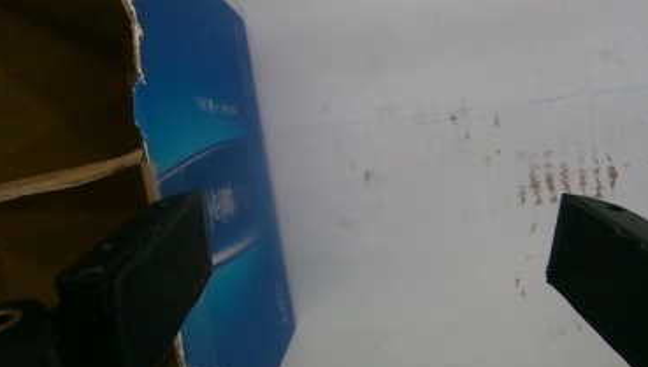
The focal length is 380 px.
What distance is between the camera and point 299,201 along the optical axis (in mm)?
301

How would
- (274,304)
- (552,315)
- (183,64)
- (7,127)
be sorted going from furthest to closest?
1. (552,315)
2. (274,304)
3. (7,127)
4. (183,64)

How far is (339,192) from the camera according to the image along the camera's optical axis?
0.972ft

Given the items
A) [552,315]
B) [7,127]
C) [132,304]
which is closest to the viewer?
[132,304]

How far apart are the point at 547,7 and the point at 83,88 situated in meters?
0.318

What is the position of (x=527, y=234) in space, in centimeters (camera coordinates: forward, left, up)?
(28.5, -15.6, -3.9)

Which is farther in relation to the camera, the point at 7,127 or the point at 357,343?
the point at 357,343

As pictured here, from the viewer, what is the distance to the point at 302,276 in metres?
0.310

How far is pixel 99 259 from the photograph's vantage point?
0.066m

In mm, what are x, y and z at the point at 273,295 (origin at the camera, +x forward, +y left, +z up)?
(268, 35, -78)

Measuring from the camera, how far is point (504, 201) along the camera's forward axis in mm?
283

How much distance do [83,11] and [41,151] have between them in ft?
0.287

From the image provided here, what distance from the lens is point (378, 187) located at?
0.959 feet

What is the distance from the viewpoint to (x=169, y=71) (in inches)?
6.30

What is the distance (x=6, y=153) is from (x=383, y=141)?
223 mm

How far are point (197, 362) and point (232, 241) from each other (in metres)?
0.067

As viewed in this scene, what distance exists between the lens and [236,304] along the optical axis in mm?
200

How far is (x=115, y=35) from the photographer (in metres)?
0.277

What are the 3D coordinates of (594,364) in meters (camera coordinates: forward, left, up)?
(0.294, -0.216, -0.145)

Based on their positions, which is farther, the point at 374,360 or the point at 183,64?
the point at 374,360

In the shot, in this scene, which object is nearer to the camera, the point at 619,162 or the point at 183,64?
the point at 183,64

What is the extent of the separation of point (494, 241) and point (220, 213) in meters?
0.209

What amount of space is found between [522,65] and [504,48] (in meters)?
0.018
